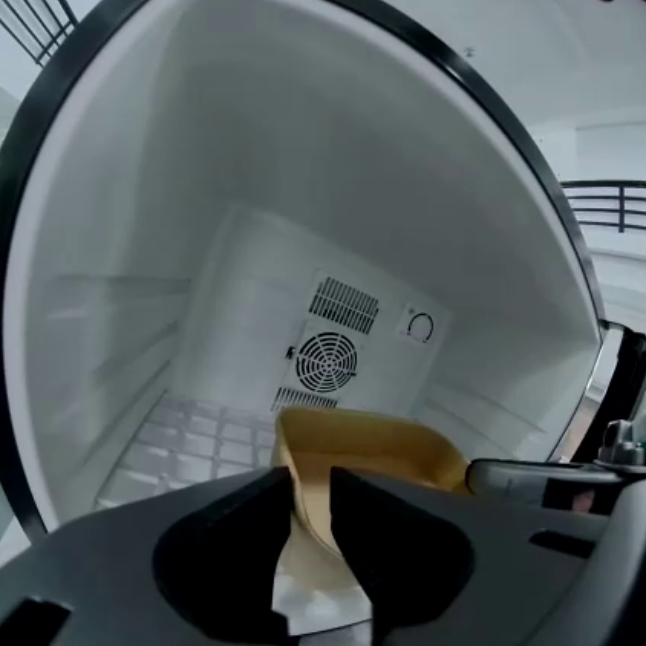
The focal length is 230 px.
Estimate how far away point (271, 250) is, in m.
0.24
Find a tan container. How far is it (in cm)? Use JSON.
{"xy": [404, 449], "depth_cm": 16.6}
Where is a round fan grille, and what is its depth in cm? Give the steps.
Position in the image: (326, 357)
Edges: (326, 332), (326, 392)
Apparent span = 392 − 332 = 60 px
Real span ≈ 7.8 cm
Distance from the camera = focal length × real span / apparent span = 230 × 7.8 / 60 = 29.9 cm
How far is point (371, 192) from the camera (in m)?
0.14
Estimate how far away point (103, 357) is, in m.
0.09
